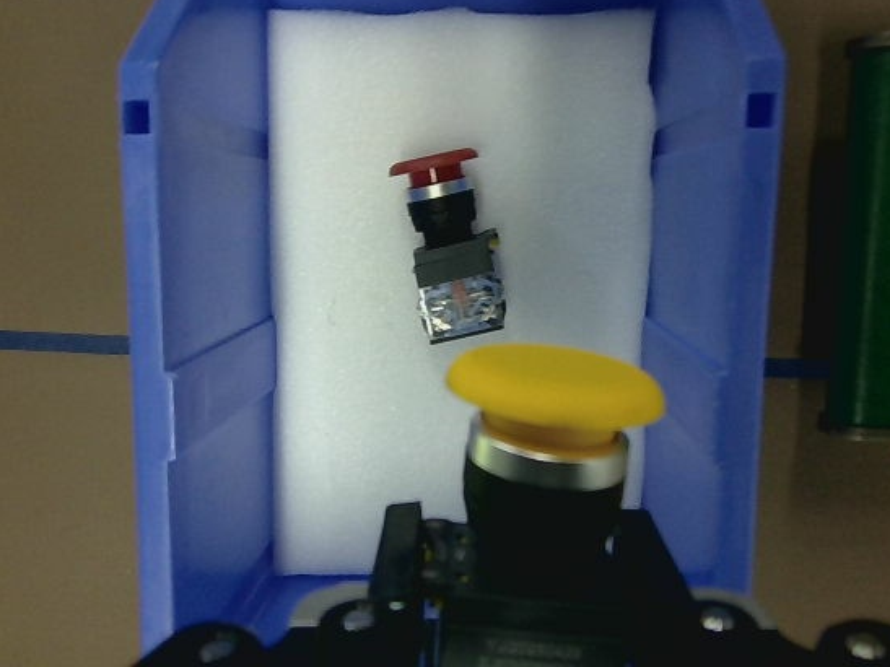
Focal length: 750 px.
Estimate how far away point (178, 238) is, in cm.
25.2
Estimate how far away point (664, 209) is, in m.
0.32
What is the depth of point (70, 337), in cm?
38.2
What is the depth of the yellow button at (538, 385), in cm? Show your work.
Physical size ≈ 4.0 cm
Opposite edges: (447, 375), (662, 399)
Apparent size = √((662 - 447)² + (399 - 375)²) = 216 px
Depth = focal length · physical size / apparent size = 750 · 4.0 / 216 = 13.9 cm
